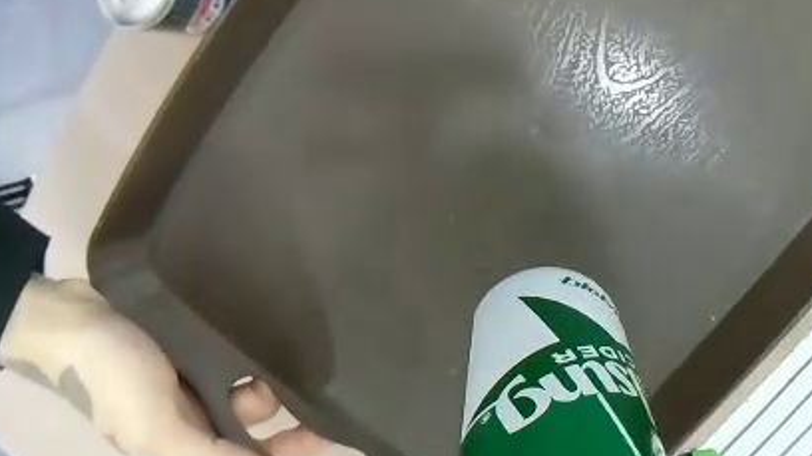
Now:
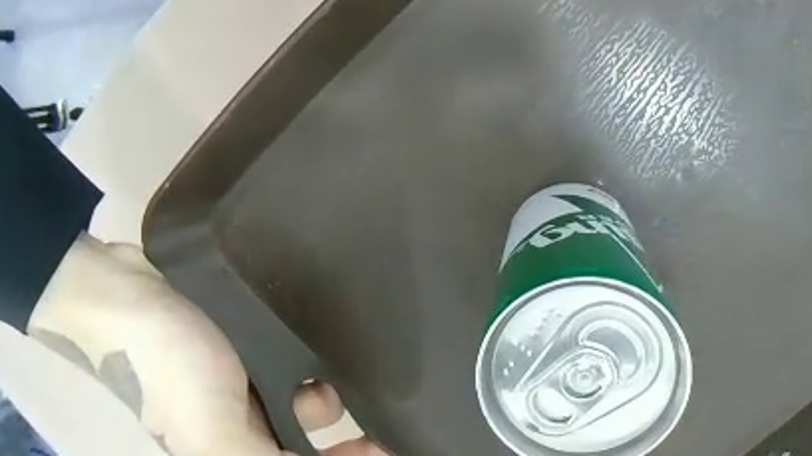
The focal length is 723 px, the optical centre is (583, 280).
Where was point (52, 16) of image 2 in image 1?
[16, 95]
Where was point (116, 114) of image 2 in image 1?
[64, 170]
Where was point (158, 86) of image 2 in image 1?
[97, 145]
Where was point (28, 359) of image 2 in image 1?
[22, 416]
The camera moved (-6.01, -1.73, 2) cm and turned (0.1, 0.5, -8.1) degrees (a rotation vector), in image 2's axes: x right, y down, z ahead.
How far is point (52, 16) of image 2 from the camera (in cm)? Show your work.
Match in image 1: (16, 95)
Lens distortion: too large to triangulate
Depth by eye ≈ 122.0 cm
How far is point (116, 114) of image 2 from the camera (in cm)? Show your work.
Match in image 1: (64, 170)
Lens distortion: too large to triangulate
Depth by eye ≈ 46.6 cm
